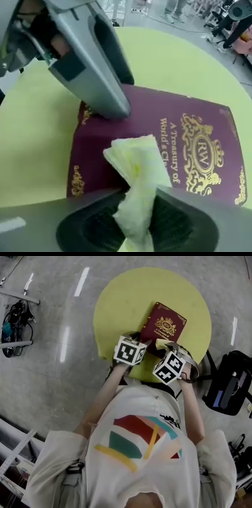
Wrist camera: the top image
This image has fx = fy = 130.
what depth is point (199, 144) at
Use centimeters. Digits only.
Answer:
13.1
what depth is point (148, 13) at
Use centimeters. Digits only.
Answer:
177.5
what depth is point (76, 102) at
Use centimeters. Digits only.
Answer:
17.9
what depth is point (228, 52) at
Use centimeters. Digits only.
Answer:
183.8
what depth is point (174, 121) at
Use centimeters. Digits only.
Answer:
13.7
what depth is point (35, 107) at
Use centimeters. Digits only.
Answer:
16.7
